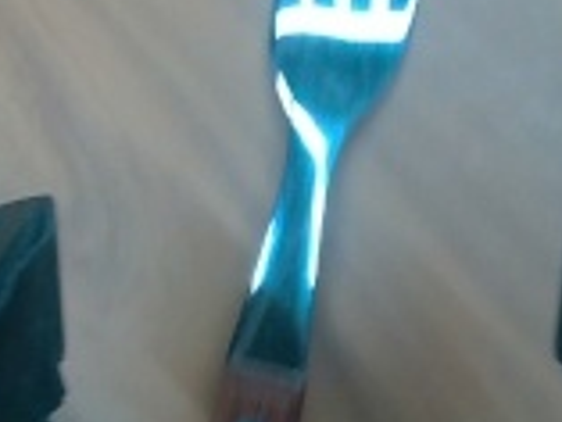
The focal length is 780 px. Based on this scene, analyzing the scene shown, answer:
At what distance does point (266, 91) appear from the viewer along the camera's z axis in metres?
0.138

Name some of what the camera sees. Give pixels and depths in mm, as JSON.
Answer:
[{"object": "fork", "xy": [298, 219], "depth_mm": 134}]

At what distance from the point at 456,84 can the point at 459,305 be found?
38mm

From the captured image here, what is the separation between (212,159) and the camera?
137 mm

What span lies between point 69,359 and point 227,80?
0.184 feet

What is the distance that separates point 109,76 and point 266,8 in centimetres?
3.1

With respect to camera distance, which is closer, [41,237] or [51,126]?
[41,237]

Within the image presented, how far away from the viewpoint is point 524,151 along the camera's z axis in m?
0.136

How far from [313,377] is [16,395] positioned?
2.48 inches

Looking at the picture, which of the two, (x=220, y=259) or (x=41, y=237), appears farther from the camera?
(x=220, y=259)

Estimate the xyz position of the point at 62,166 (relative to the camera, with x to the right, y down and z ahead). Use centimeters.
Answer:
(-3.9, -0.8, 13.7)

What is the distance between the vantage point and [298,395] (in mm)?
128

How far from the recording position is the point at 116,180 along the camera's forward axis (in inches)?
5.38

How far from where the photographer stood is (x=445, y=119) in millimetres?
137

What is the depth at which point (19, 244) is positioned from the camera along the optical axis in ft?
0.277

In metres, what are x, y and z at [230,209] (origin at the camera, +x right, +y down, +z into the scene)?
(-0.009, 0.000, 0.136)

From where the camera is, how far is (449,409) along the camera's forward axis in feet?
0.427
